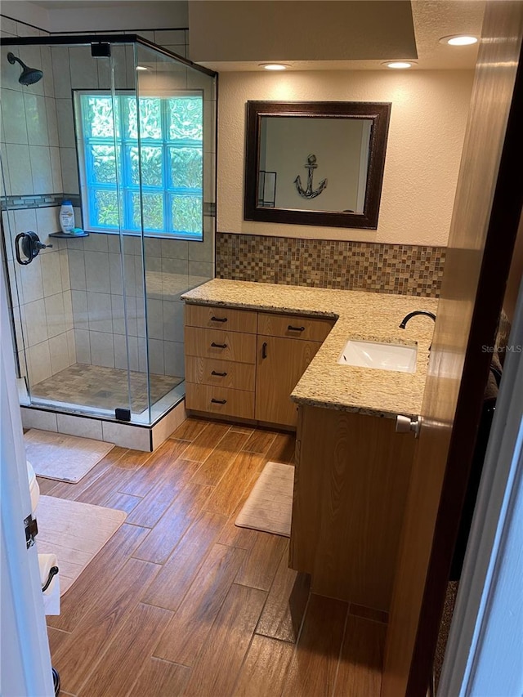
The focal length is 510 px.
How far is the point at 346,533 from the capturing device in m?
2.01

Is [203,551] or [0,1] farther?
[0,1]

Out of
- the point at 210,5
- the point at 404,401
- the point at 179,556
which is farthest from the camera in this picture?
the point at 210,5

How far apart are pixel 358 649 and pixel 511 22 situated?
1988mm

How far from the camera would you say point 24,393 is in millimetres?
3449

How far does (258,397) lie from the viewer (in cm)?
340

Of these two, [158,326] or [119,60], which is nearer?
[119,60]

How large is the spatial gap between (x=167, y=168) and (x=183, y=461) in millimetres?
1838

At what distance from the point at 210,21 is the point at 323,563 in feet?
9.76

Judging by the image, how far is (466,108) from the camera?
3084mm

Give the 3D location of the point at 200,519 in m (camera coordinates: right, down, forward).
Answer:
(-0.31, 0.86, 2.58)

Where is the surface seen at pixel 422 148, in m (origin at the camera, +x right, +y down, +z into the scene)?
(1.00, -1.24, 3.19)

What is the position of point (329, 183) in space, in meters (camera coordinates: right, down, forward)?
(0.45, -1.08, 3.37)

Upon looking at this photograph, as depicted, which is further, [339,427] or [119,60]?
[119,60]

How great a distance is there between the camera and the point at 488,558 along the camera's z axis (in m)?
0.63

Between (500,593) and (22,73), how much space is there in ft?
11.8

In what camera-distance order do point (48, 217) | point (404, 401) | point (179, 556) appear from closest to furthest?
point (404, 401), point (179, 556), point (48, 217)

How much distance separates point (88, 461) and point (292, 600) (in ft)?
5.01

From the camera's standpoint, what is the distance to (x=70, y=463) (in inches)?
119

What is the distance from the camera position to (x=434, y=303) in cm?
334

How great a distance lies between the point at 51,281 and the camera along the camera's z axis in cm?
370

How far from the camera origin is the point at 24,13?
132 inches

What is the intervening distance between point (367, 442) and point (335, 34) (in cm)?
229
